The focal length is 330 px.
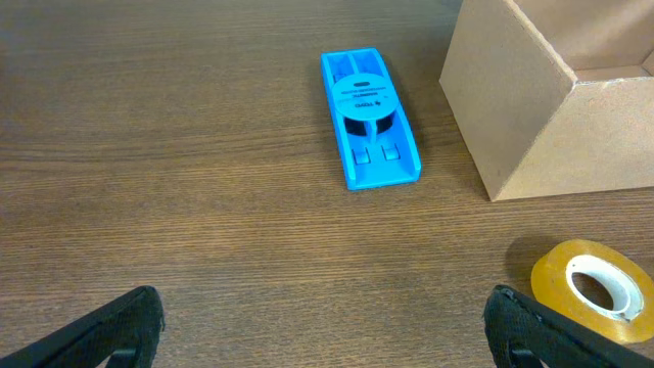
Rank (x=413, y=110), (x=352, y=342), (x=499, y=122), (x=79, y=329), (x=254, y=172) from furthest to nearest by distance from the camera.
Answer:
(x=413, y=110)
(x=254, y=172)
(x=499, y=122)
(x=352, y=342)
(x=79, y=329)

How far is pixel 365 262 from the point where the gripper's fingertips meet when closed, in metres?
0.121

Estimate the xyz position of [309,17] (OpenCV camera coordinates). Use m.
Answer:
(-0.021, -0.191, 0.378)

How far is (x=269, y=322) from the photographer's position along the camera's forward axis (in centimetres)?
19.4

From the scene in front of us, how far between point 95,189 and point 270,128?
5.59 inches

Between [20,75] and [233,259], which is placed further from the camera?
[20,75]

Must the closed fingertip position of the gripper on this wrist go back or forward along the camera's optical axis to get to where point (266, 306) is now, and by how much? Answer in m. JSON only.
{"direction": "forward", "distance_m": 0.104}

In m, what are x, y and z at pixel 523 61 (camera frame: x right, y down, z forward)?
(0.109, -0.069, 0.183)

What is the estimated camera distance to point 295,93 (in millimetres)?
306

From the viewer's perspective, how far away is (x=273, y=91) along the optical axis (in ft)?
1.010

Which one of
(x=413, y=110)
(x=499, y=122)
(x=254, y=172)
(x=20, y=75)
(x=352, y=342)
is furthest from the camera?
(x=20, y=75)

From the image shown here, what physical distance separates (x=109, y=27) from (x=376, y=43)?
1.009 feet

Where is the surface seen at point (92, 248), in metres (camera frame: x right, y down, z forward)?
(-0.160, 0.044, 0.224)

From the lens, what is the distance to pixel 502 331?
0.087 metres

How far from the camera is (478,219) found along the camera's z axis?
0.745 ft

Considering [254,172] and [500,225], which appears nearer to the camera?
[500,225]

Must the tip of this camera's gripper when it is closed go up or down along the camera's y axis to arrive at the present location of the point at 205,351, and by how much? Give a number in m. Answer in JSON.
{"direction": "down", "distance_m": 0.060}

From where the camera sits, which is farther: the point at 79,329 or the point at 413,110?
the point at 413,110

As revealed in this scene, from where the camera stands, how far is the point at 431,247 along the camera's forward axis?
217 mm

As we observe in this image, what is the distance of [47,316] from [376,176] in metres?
0.226

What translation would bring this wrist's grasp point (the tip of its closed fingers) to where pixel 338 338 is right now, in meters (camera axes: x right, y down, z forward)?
(0.007, 0.054, 0.093)

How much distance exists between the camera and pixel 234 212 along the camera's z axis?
0.237 m

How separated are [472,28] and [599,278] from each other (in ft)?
0.591

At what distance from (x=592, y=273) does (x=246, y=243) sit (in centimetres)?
21.2

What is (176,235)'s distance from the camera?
22.7 centimetres

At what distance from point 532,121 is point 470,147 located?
3.01 inches

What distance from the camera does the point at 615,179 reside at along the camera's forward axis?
0.223 meters
